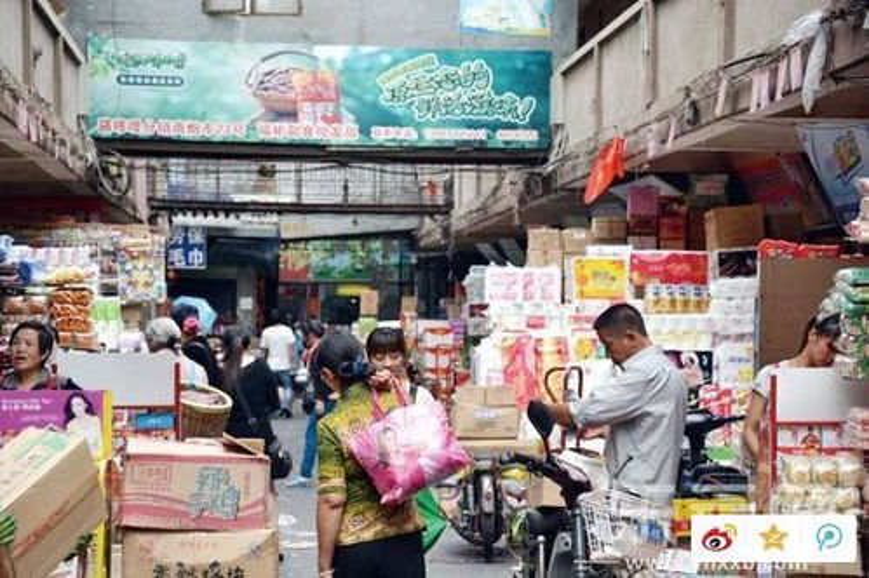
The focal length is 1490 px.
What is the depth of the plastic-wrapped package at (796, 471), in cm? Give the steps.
Edge pixels: (797, 454), (797, 484)
True span ≈ 11.5 cm
Apparent span = 484 - 454 = 30 px
Depth = focal length · true span / apparent span = 1490 · 11.5 / 30 = 571.2 cm
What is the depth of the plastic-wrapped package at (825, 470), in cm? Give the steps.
Edge pixels: (825, 455), (825, 485)
True span ≈ 11.5 cm
Apparent span = 485 - 455 = 30 px
Depth = focal length · true span / apparent span = 1490 · 11.5 / 30 = 571.2 cm
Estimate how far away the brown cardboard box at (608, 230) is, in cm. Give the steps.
Edge pixels: (590, 230), (627, 230)
True span ≈ 36.0 cm
Apparent span = 627 - 590 = 37 px
Depth = focal length · true span / apparent span = 1490 · 36.0 / 37 = 1449.7 cm
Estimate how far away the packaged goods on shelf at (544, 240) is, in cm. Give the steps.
Edge pixels: (526, 238), (560, 238)
True span ≈ 35.5 cm
Apparent span = 560 - 526 = 34 px
Depth = focal length · true span / apparent span = 1490 · 35.5 / 34 = 1555.7 cm
